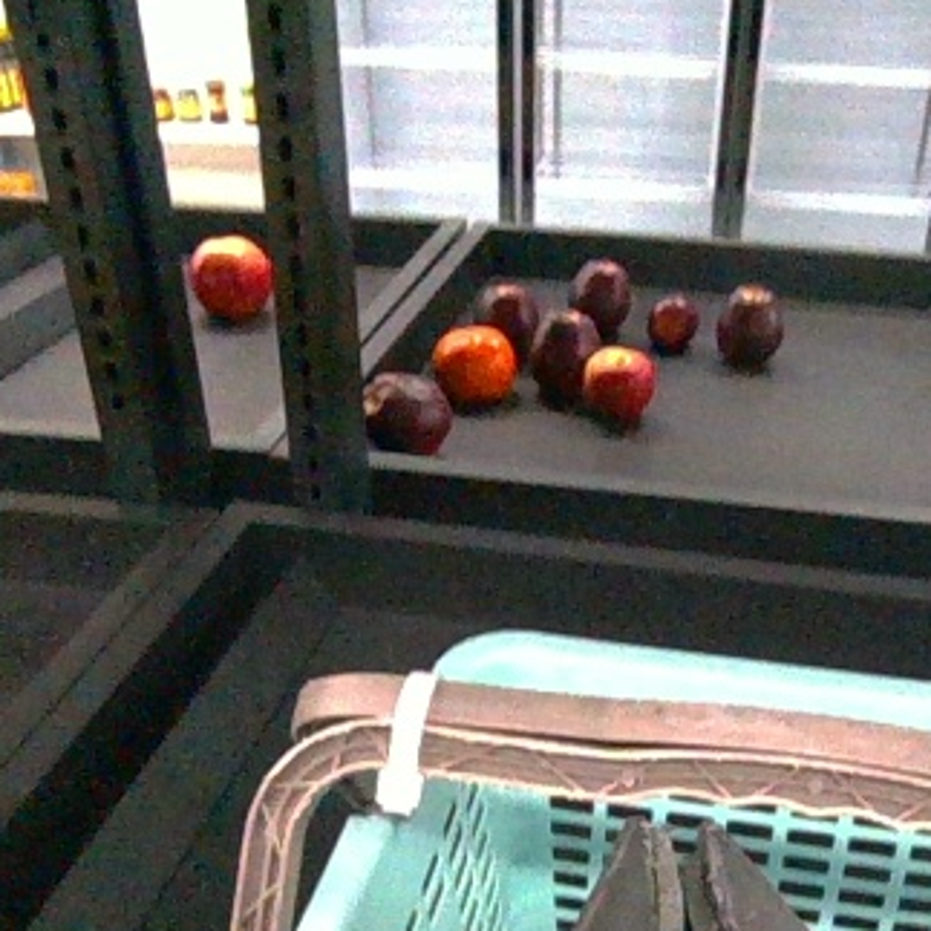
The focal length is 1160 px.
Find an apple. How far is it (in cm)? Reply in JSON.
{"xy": [621, 376], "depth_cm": 116.2}
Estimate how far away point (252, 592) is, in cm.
85.7
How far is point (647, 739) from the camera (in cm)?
28.4
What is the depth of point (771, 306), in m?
1.299
